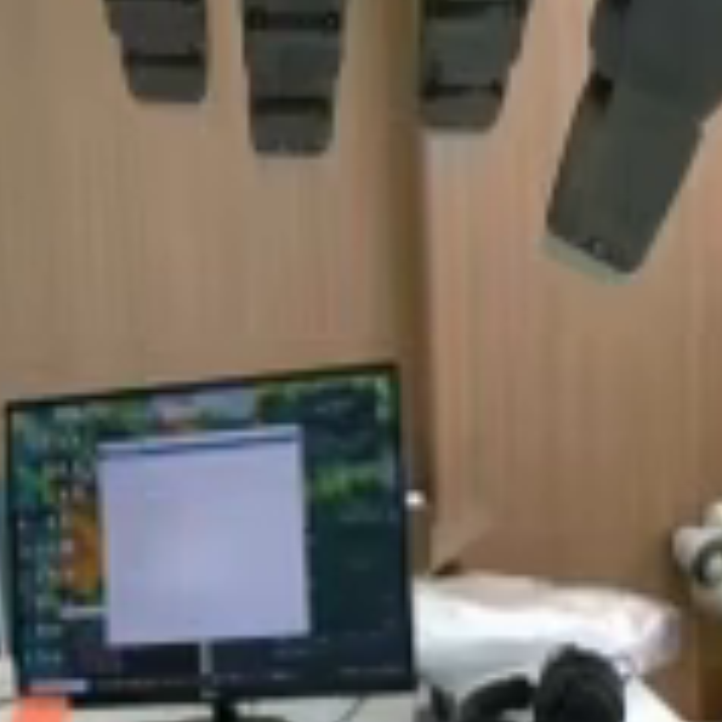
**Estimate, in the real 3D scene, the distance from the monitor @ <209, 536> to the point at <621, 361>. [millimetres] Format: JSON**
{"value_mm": 1934}

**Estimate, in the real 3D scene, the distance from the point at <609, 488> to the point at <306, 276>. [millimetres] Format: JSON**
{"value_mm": 1082}

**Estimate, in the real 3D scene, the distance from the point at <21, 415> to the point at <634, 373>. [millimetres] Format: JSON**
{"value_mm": 2095}

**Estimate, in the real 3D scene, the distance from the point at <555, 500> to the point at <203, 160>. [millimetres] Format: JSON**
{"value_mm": 1374}

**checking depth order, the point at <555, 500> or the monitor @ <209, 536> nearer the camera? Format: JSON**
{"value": "monitor @ <209, 536>"}

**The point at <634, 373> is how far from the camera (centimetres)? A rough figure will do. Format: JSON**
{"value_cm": 272}

